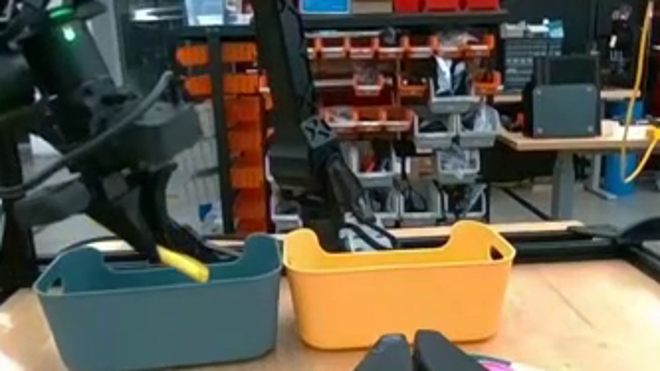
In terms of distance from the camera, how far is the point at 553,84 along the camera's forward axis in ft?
7.92

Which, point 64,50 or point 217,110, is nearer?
point 64,50

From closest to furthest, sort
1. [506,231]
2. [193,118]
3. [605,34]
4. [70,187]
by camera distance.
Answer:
[70,187], [193,118], [506,231], [605,34]

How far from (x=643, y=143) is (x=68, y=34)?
230.1 centimetres

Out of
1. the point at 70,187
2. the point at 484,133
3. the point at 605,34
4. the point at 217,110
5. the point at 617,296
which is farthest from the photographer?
the point at 605,34

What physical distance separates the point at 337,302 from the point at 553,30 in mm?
4342

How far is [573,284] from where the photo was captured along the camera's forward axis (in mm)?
692

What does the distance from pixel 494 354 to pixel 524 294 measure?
151mm

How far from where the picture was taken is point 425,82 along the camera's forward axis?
2.45 m

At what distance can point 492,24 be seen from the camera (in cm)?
244.2

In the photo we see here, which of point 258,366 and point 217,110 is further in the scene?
point 217,110

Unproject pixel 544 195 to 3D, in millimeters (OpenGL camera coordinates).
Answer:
(1255, -63, -3751)

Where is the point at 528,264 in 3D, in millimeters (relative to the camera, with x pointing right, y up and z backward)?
(237, -95, -759)

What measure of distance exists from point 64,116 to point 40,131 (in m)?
0.03

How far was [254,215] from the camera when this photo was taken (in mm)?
2935

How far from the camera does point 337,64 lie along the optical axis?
8.037 feet

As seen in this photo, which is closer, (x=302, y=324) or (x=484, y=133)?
(x=302, y=324)

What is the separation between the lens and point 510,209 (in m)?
3.51

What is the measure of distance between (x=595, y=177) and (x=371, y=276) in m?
3.51

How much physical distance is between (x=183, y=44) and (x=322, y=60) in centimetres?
84.3

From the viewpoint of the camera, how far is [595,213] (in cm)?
348.0

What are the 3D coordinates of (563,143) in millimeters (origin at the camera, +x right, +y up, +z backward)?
(846, 147, -2328)

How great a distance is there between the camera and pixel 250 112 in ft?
9.32
